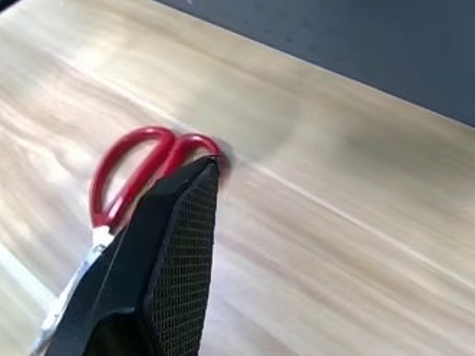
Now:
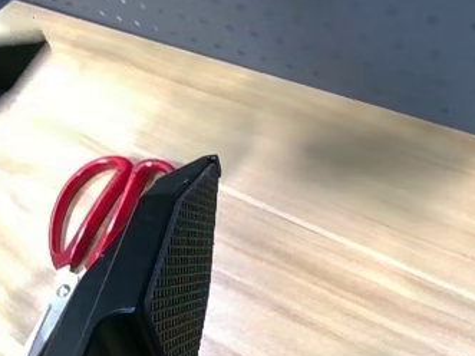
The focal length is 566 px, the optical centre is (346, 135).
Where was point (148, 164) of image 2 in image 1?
[191, 138]
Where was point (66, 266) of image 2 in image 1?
[105, 226]
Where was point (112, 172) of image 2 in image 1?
[155, 143]
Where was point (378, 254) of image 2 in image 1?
[409, 249]
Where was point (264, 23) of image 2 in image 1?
[319, 13]
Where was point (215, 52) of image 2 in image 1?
[265, 37]
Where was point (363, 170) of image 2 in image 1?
[401, 166]
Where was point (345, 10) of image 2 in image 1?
[402, 8]
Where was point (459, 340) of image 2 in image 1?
out of view
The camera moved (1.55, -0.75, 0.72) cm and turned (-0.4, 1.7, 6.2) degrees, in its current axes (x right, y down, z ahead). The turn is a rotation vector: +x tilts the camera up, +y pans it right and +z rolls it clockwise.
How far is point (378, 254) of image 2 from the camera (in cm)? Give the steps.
In image 1: (409, 249)
Lens distortion: small
Without the rotation = (409, 249) rotated by (0.4, -1.7, -6.2) degrees = (404, 238)
Parallax in x = 404 - 378 = 26 px
Pixels from centre = 404 - 346 = 58 px
Depth = (focal length × move right - pixels from centre × move ahead) / parallax = (566 × 1.55 - 58 × 0.72) / 26 = (877.3 - 41.76) / 26 = 835.54 / 26 = 32.1 cm
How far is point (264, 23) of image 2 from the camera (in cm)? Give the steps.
In image 1: (319, 13)
Lens distortion: small
Without the rotation = (319, 13) rotated by (0.4, -1.7, -6.2) degrees = (289, 13)
Parallax in x = 289 - 264 = 25 px
Pixels from centre = 289 - 346 = -57 px
Depth = (focal length × move right - pixels from centre × move ahead) / parallax = (566 × 1.55 - (-57) × 0.72) / 25 = (877.3 - (-41.04)) / 25 = 918.34 / 25 = 36.7 cm
